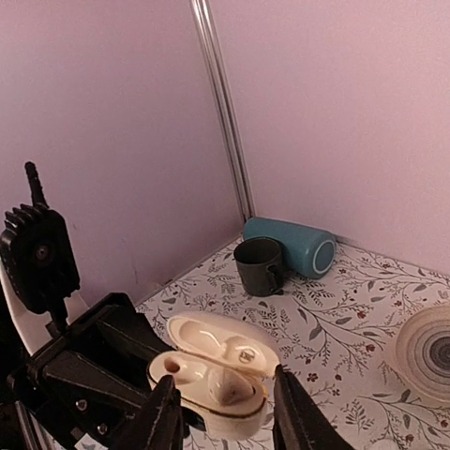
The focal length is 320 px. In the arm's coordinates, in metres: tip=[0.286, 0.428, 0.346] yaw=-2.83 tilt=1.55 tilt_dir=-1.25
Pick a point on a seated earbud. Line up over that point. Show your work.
Seated earbud: pixel (231, 388)
Where the gripper would land: (240, 418)
Gap right in the image ≈ -0.002 m
Gap up in the image ≈ 0.009 m
Image right, in the arm's axes = (cos(yaw), sin(yaw)) = (cos(-2.83), sin(-2.83)) = (-0.952, -0.307)
Image up, in the arm's axes = (-sin(yaw), cos(yaw)) = (0.307, -0.952)
Move = gap right × image right + gap up × image up = -0.002 × (-0.952, -0.307) + 0.009 × (0.307, -0.952) = (0.005, -0.008) m
Target = tip + move = (0.286, 0.428) + (0.005, -0.008) = (0.291, 0.420) m
Length of the move = √(0.005² + (-0.008)²) = 0.009 m
Lined up before moving (within 0.02 m)? 0.009 < 0.02, so yes
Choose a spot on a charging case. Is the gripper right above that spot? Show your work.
Charging case: pixel (217, 344)
Where the gripper would land: (240, 418)
Gap right in the image ≈ -0.007 m
Gap up in the image ≈ 0.031 m
Image right, in the arm's axes = (cos(yaw), sin(yaw)) = (cos(-2.83), sin(-2.83)) = (-0.952, -0.307)
Image up, in the arm's axes = (-sin(yaw), cos(yaw)) = (0.307, -0.952)
Move = gap right × image right + gap up × image up = -0.007 × (-0.952, -0.307) + 0.031 × (0.307, -0.952) = (0.016, -0.027) m
Target = tip + move = (0.286, 0.428) + (0.016, -0.027) = (0.302, 0.401) m
Length of the move = √(0.016² + (-0.027)²) = 0.031 m
Lined up (within 0.02 m)? 0.031 ≥ 0.02, so no
